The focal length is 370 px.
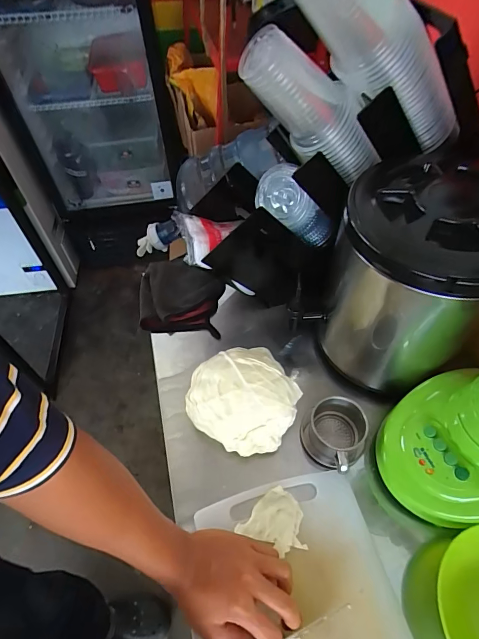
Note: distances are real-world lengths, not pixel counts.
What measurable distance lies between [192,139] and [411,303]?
82.1 cm

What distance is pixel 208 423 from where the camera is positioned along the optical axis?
1.640 feet

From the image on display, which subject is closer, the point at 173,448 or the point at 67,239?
the point at 173,448

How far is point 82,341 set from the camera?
4.829 feet

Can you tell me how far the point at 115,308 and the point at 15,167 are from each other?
0.641m

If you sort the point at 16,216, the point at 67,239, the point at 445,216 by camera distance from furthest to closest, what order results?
the point at 67,239 > the point at 16,216 > the point at 445,216

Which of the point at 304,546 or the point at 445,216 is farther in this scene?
the point at 304,546

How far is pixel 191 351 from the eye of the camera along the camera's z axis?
0.635 meters

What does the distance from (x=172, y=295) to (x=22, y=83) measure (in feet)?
4.228

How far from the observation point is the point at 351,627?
0.399 metres

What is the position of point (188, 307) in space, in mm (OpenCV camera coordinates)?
(-93, -21, 670)

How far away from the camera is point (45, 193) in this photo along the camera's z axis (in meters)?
1.439

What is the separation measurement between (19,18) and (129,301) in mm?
995

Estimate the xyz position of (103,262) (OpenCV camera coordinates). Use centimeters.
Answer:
(-62.2, -26.2, 169.5)

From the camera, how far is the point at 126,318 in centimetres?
160.0

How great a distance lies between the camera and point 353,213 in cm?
47.1

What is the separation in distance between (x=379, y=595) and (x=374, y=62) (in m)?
0.585

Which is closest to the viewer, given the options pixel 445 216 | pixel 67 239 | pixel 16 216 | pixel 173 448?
pixel 445 216

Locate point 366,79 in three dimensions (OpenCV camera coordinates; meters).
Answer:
(0.144, -0.272, 0.419)

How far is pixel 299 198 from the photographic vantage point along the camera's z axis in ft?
1.683

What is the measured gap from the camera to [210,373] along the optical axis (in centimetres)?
52.3

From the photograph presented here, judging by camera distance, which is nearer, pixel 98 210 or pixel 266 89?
pixel 266 89

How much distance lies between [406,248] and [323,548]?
0.363 meters
